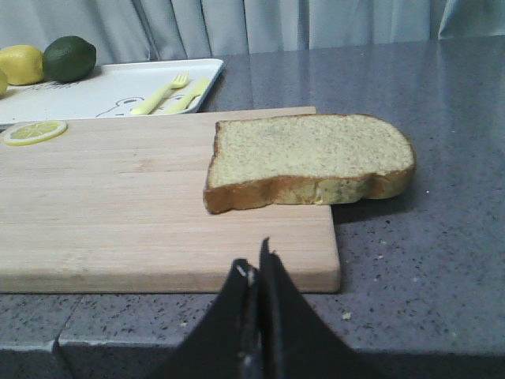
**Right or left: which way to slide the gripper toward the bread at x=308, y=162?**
right

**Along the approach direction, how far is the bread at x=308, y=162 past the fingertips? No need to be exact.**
0.15 m

